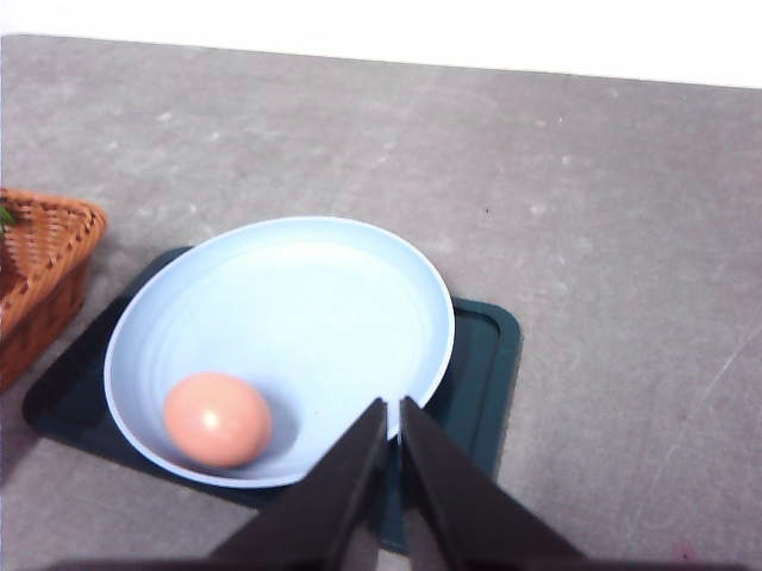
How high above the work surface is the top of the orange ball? 45 millimetres
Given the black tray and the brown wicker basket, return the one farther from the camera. the brown wicker basket
